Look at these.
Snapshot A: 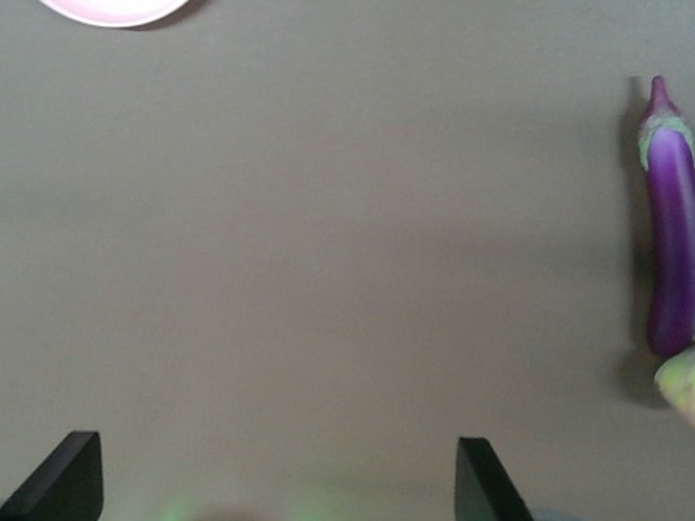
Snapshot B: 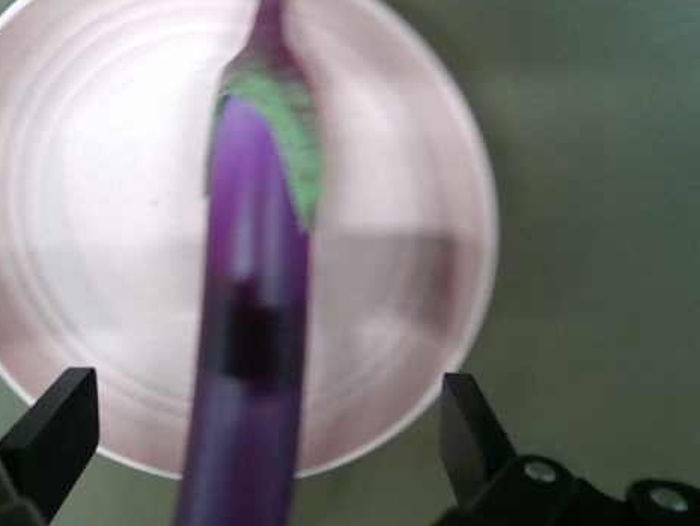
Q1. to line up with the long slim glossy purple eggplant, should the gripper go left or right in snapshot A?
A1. right

